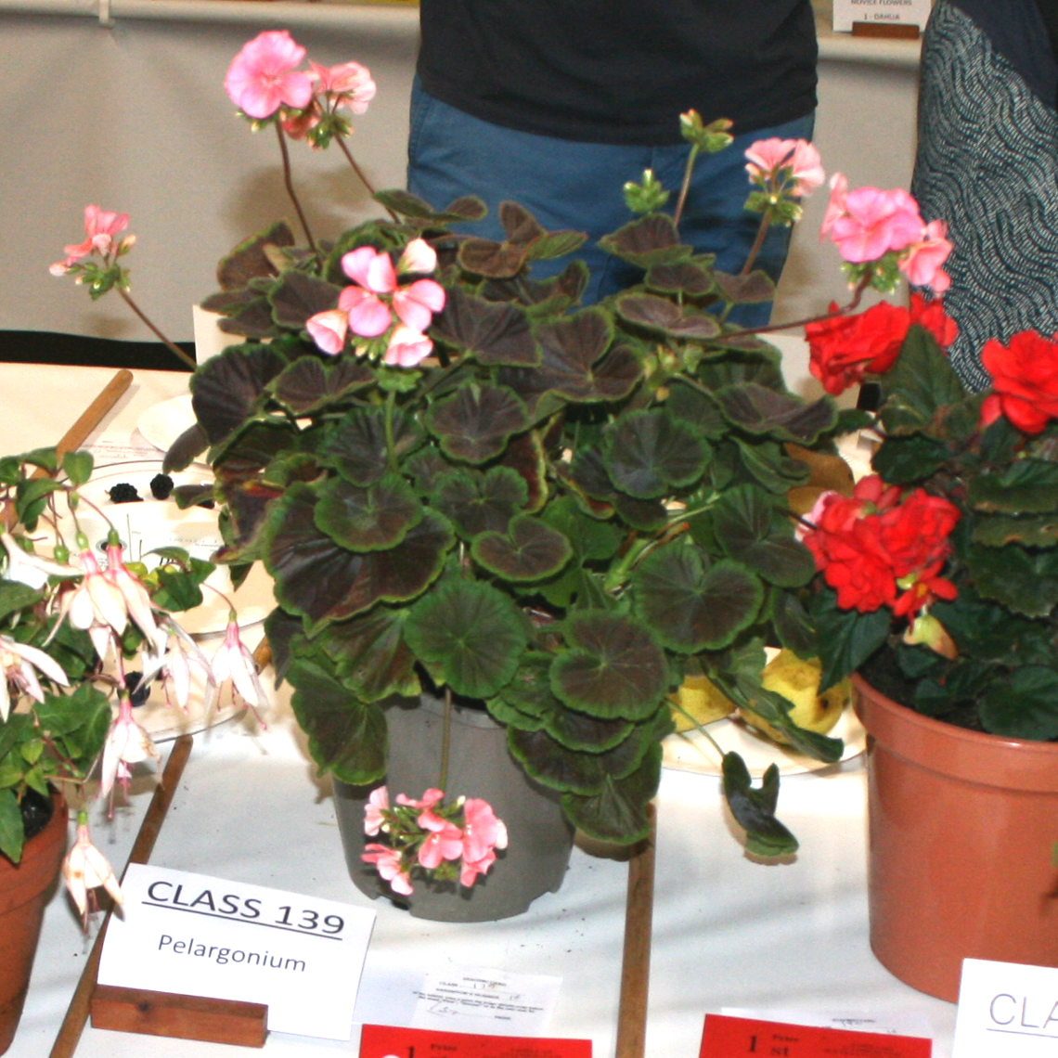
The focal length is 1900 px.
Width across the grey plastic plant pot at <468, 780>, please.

140 millimeters

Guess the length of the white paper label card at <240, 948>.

141 millimeters

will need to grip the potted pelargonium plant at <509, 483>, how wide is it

512 millimeters

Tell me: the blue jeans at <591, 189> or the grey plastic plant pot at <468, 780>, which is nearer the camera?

The grey plastic plant pot

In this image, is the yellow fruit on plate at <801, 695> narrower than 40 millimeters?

No

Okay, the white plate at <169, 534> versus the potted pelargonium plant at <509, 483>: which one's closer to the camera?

The potted pelargonium plant

